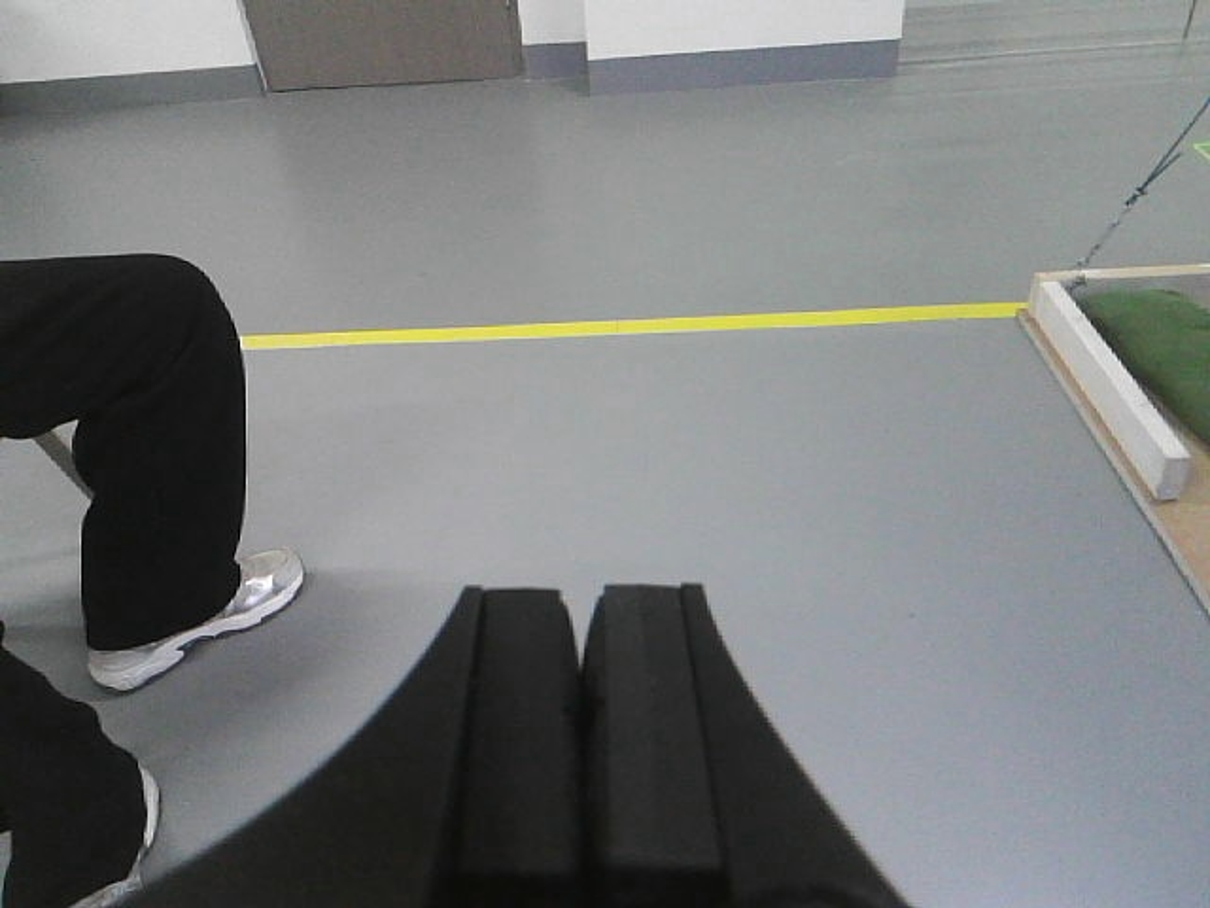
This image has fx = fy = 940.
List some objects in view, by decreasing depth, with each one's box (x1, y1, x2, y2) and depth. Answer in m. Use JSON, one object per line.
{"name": "green cloth", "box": [1080, 289, 1210, 443], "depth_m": 1.496}
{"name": "white and gray sneaker", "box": [87, 549, 304, 690], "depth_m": 1.310}

